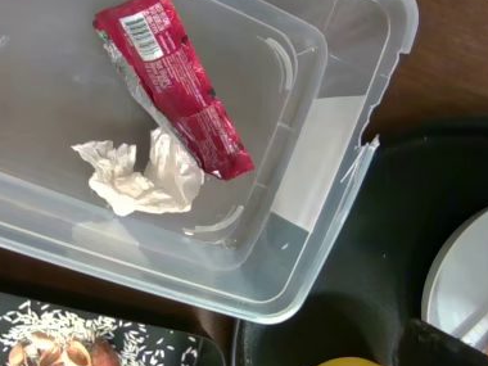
How far is the pale plate at (487, 257) from the end of the gripper fingers? (in metres) No need to be exact. Tell me briefly.
Looks like 0.35 m.
How far is the black tray at (447, 170) from the end of the gripper fingers? (in metres) No need to be exact. Tell me briefly.
Looks like 0.32 m.
How far is the red wrapper at (139, 26) from the end of the gripper fingers? (in metres) No need to be exact. Tell me briefly.
Looks like 0.23 m.
